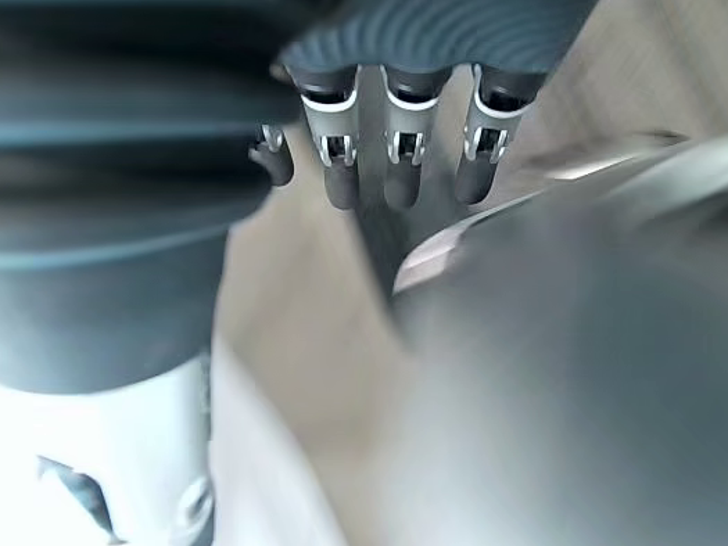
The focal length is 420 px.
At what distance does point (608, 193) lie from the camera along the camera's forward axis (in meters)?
0.134

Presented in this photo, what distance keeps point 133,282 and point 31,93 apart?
0.090ft

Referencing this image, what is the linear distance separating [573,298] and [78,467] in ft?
0.412

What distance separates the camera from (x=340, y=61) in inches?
2.58

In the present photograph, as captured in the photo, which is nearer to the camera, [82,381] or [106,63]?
[106,63]

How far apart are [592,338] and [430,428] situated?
1.95 inches

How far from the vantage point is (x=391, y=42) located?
0.209 ft

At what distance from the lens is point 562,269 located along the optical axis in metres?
0.126

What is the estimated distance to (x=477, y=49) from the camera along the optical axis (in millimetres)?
69

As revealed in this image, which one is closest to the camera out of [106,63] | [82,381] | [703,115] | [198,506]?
[106,63]

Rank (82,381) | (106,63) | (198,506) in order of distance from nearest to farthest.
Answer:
(106,63) → (82,381) → (198,506)

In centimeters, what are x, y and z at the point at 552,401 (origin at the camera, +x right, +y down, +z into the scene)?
(4.7, 3.2, 10.0)

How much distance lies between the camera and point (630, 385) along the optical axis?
0.093 m

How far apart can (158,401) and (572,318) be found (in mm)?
103

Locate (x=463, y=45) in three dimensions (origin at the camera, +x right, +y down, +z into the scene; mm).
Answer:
(16, -35, 67)

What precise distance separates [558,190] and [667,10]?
498 mm

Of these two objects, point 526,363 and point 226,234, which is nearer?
point 226,234

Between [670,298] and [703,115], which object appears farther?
[703,115]

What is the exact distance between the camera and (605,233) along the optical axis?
0.407ft

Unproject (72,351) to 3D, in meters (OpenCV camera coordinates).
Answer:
(-0.045, 0.012, 0.065)

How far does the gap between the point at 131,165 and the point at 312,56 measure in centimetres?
3.1

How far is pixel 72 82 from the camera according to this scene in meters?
0.045

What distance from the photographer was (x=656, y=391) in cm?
8.9
